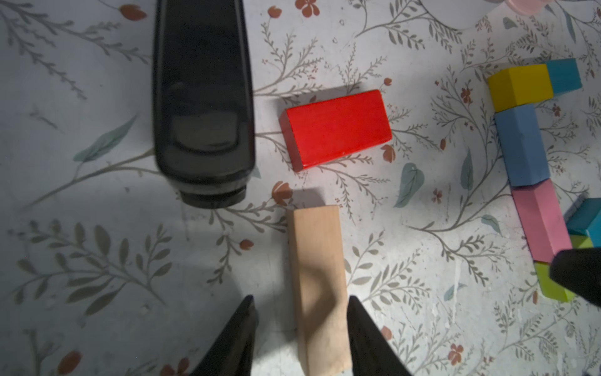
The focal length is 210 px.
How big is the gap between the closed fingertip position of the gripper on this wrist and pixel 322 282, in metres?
0.01

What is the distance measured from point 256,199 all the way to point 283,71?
0.226ft

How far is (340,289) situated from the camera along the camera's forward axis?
105 millimetres

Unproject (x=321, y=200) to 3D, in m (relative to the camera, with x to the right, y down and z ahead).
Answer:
(0.012, 0.007, 0.119)

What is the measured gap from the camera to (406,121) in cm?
14.6

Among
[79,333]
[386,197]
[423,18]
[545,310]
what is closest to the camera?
[79,333]

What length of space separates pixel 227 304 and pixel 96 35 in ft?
0.41

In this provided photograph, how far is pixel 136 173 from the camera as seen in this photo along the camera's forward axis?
0.09 m

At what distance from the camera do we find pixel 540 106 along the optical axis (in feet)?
0.68

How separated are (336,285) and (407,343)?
0.235ft

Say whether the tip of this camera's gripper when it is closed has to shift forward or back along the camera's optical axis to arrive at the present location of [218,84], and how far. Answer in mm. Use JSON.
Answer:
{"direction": "back", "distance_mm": 32}

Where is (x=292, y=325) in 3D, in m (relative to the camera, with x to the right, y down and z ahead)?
(-0.004, 0.067, 0.109)

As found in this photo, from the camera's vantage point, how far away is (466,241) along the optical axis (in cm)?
15.6

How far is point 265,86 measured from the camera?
0.374ft

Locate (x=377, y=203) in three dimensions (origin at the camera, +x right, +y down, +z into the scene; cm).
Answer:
(4.9, 0.9, 13.2)

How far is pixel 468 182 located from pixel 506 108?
7.3cm

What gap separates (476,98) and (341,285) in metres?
0.18

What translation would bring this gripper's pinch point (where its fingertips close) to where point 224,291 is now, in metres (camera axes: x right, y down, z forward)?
(-0.035, -0.005, 0.004)

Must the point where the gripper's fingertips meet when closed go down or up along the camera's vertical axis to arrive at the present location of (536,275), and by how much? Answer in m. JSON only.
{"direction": "down", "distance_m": 0.021}

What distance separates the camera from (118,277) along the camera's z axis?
8.6 centimetres

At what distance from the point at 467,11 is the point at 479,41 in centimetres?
3.9

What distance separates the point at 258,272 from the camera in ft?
0.34

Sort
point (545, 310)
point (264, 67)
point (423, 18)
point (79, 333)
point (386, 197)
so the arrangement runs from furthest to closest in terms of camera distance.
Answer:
point (545, 310), point (423, 18), point (386, 197), point (264, 67), point (79, 333)

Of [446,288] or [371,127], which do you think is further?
[446,288]

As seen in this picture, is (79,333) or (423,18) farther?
(423,18)

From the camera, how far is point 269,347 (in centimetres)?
10.4

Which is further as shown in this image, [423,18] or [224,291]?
[423,18]
